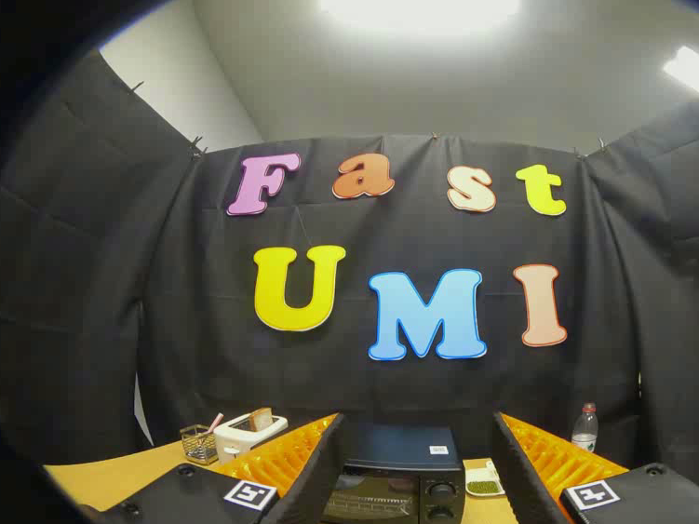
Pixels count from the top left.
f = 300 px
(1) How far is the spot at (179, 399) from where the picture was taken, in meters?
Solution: 0.852 meters
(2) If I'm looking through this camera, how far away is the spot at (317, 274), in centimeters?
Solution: 97.4 centimeters
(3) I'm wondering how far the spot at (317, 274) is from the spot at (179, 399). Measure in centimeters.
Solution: 72.2 centimeters
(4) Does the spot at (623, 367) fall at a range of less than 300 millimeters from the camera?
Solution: nope
